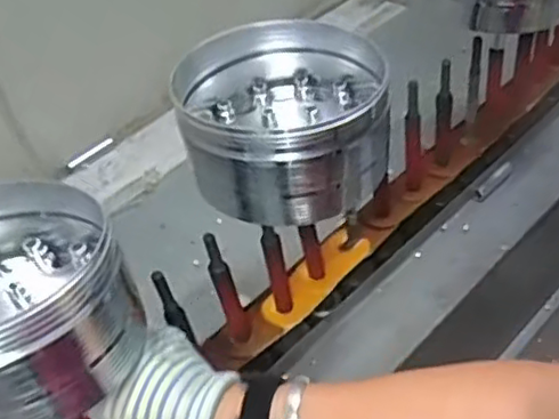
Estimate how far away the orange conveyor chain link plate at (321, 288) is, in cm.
70.8
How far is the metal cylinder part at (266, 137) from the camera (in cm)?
57.8
